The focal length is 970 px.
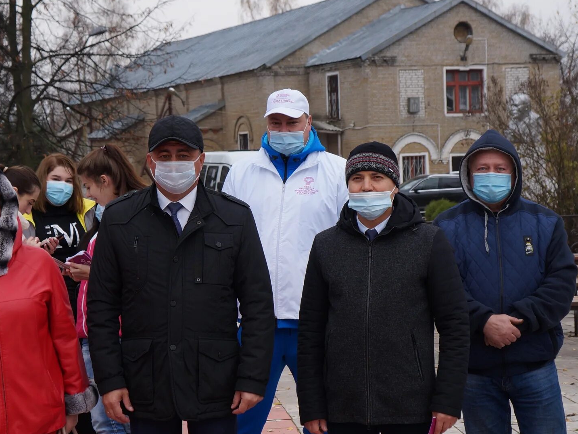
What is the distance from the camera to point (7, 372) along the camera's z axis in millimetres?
3772

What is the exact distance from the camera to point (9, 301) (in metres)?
3.79

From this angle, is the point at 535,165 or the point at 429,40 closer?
the point at 535,165

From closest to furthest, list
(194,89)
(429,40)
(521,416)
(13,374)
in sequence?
(13,374) < (521,416) < (429,40) < (194,89)

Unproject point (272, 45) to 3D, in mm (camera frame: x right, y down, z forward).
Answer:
(-779, -8032, 45849)

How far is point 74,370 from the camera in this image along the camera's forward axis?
3961 millimetres

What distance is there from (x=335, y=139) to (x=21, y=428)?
3805cm

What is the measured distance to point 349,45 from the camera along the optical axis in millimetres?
42466

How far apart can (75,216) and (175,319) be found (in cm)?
213

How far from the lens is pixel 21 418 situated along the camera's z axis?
3785 mm

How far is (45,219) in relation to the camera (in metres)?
5.69

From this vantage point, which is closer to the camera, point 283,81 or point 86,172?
point 86,172

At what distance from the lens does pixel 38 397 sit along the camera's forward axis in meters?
3.83

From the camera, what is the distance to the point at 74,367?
3.96 meters

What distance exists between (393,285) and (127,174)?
1.93m

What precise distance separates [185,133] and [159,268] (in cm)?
58

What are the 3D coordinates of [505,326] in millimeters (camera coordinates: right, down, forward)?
(932, 474, 4277)

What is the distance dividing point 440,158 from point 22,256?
37.7 m

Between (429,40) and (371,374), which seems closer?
(371,374)

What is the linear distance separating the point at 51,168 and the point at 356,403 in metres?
2.64

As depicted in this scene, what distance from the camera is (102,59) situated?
21.1 m

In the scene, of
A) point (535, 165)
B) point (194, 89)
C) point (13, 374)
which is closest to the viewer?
point (13, 374)

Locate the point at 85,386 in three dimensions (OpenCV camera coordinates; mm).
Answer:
(-854, 709, 4016)
